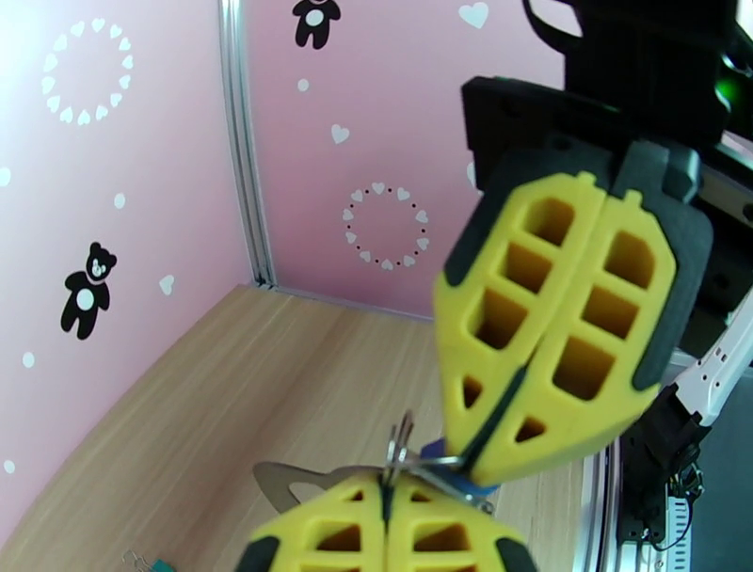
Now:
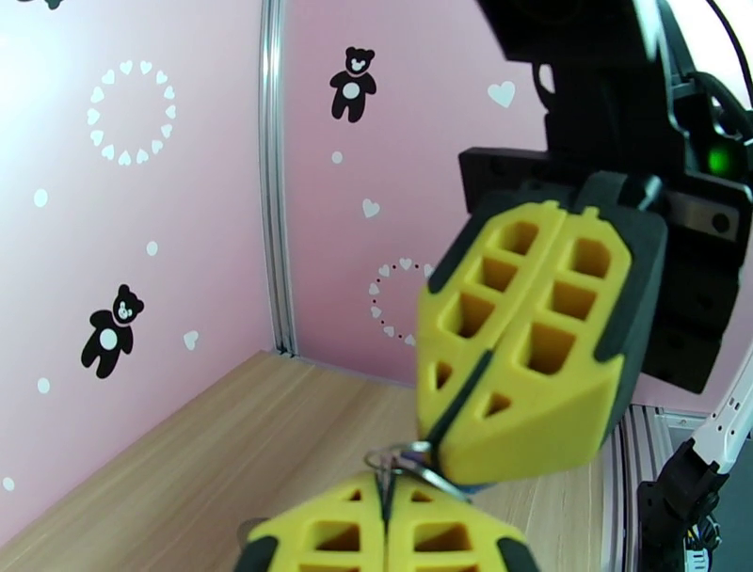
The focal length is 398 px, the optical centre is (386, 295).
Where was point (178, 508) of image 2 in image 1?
[167, 460]
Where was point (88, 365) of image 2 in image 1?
[68, 329]
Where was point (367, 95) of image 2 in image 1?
[331, 21]
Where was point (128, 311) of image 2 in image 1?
[102, 268]
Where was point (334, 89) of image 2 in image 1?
[297, 18]
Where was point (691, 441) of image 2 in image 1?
[674, 386]
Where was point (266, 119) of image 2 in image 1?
[229, 54]
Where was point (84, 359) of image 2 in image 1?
[63, 324]
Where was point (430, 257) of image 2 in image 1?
[404, 181]
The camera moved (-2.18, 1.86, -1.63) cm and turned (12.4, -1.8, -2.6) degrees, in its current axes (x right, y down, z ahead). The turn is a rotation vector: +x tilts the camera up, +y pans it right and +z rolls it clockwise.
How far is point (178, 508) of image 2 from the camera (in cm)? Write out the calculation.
Same point in image 1: (167, 460)
Lens distortion: too large to triangulate
Depth by eye ~ 40.5 cm
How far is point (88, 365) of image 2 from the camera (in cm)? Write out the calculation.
Same point in image 1: (68, 329)
Lens distortion: too large to triangulate
Depth by eye ~ 44.3 cm
